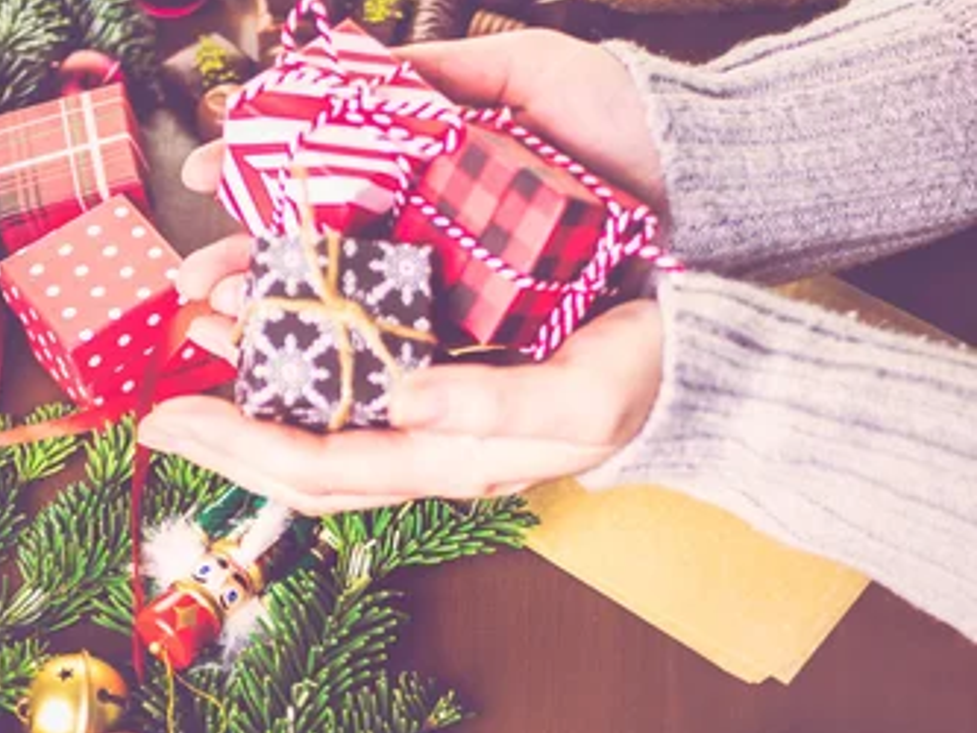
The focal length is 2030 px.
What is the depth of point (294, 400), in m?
0.657
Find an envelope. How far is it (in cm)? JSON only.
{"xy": [708, 555], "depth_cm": 73.5}
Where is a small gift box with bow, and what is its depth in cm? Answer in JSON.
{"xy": [333, 326], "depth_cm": 64.7}
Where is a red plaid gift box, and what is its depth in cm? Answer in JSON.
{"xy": [517, 236], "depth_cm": 64.7}
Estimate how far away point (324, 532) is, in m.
0.715
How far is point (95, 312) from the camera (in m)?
0.744
